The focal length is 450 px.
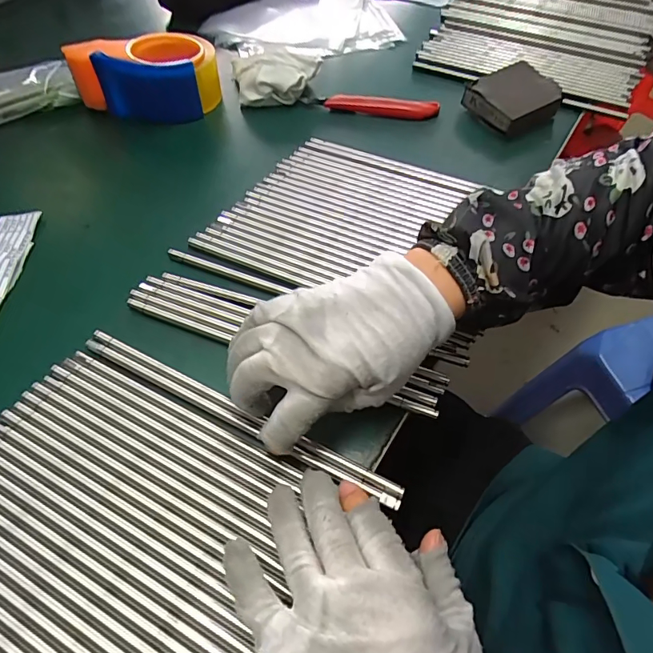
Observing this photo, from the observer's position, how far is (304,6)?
0.645 m

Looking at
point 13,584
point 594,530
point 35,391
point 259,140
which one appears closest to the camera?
point 594,530

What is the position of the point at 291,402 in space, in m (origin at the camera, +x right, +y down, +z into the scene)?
(-0.019, 0.042, 0.249)

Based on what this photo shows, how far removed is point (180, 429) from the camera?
0.292 meters

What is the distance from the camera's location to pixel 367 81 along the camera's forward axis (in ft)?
1.832

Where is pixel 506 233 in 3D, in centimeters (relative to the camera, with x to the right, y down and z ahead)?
(10.6, -5.5, 26.3)

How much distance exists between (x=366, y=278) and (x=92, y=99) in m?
0.401

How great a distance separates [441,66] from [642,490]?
49.7 centimetres

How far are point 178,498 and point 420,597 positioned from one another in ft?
0.484

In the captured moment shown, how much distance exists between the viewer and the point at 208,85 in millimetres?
479

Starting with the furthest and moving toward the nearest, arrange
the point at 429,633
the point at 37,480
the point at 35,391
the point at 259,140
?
the point at 259,140 → the point at 35,391 → the point at 37,480 → the point at 429,633

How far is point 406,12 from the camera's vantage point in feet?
2.069

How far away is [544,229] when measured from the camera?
0.261 metres

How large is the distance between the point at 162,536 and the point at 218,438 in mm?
63

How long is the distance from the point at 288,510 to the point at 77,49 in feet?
1.596

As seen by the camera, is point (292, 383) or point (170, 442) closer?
point (292, 383)

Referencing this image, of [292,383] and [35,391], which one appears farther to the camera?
[35,391]

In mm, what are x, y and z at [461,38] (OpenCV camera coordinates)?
(168, -359, 560)

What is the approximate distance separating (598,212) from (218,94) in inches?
16.05

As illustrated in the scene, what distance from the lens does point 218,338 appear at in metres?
0.331

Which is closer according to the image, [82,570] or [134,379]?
[82,570]

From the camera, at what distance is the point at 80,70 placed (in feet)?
1.494

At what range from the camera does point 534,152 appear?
17.77 inches
